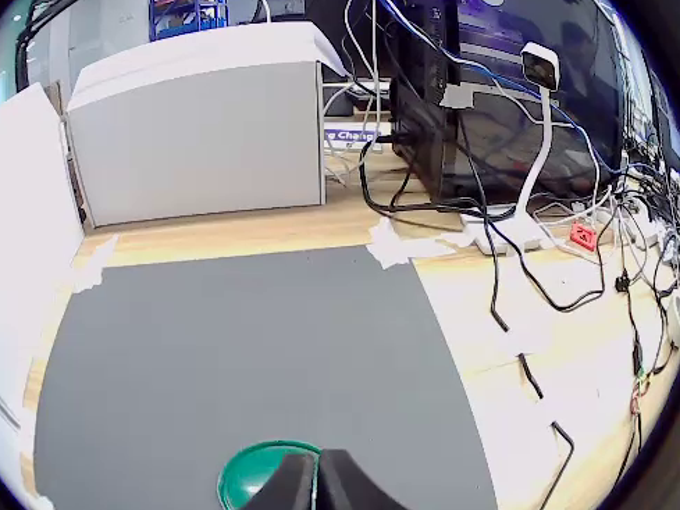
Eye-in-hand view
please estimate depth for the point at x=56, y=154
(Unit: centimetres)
35.3cm
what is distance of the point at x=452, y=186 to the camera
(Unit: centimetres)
47.4cm
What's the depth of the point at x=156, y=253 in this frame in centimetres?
42.2cm
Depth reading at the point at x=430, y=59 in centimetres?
39.8cm
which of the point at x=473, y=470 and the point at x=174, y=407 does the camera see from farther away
The point at x=174, y=407
